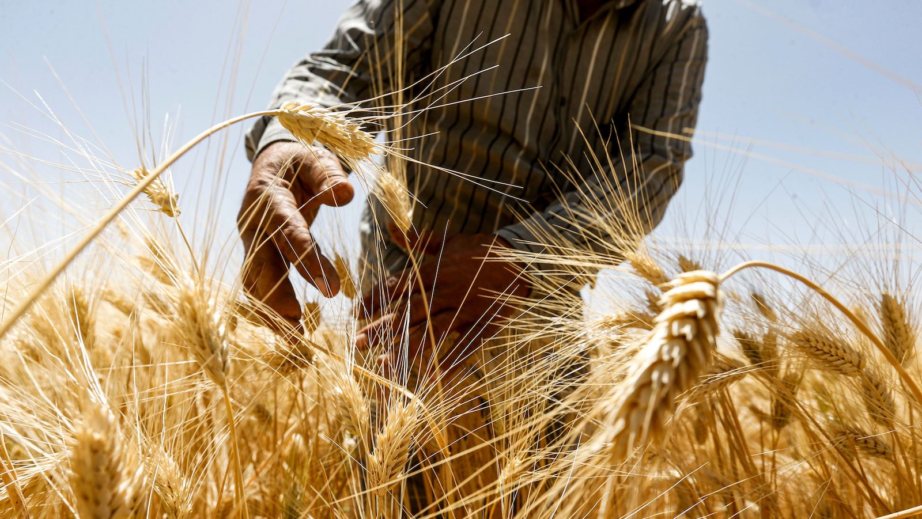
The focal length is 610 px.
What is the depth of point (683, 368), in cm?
20.4
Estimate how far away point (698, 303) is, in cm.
21.2
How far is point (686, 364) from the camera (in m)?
0.21
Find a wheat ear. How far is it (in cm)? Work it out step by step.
Pixel: (668, 360)
Edges: (618, 458), (712, 272)
Size in pixels = sqrt((712 - 618)^2 + (458 - 272)^2) = 208 px
Actual size ≈ 7.0 cm
Distance from the camera = focal length * actual size / size in pixels = 610 * 7.0 / 208 = 20.5 cm
